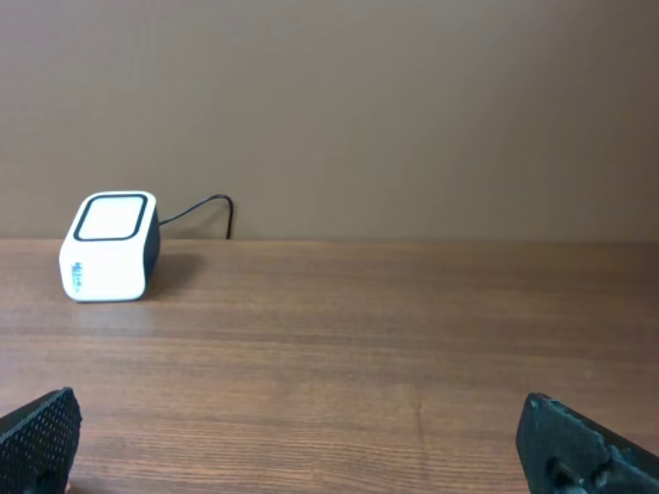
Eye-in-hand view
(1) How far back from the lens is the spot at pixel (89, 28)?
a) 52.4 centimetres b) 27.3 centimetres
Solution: a)
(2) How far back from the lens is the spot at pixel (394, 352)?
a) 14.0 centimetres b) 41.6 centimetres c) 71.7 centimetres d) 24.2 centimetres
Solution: b)
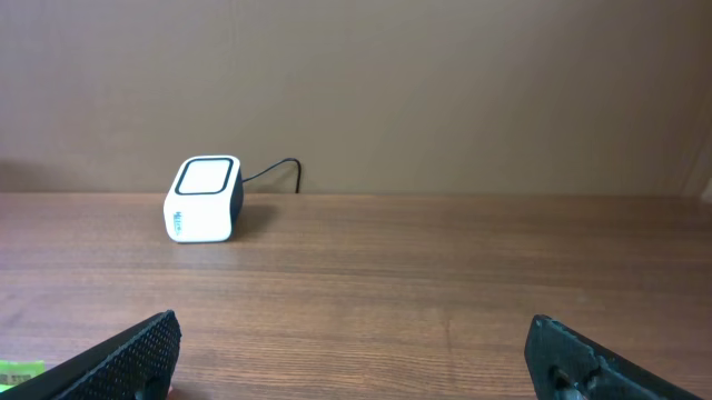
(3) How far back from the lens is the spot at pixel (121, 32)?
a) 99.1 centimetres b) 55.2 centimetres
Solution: b)
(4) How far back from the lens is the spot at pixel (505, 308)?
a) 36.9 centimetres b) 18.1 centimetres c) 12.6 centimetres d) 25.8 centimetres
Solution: a)
